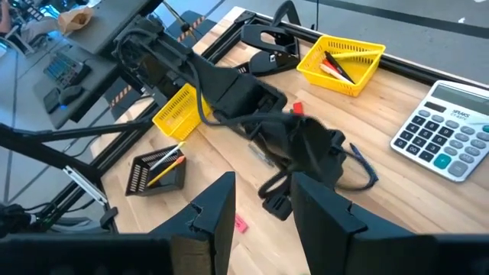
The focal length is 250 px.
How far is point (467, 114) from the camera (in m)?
0.401
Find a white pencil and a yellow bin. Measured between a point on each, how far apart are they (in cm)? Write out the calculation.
White pencil: pixel (182, 143), depth ~ 65.4 cm
Yellow bin: pixel (359, 66), depth ~ 56.4 cm
Offset in the image plane ~ 46.1 cm
Depth offset = 65.4 - 56.4 = 9.0 cm
Total distance = sqrt(offset in the image plane**2 + depth offset**2) = sqrt(46.1**2 + 9.0**2) = 47.0 cm
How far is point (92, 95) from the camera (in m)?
1.010
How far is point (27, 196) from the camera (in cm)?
257.0
